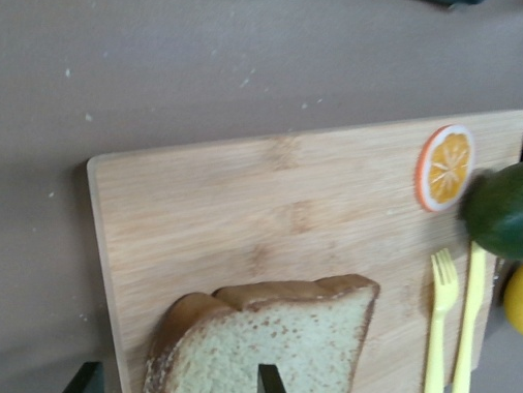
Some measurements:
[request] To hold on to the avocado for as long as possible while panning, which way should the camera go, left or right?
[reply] right
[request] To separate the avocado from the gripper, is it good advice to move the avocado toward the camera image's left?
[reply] no
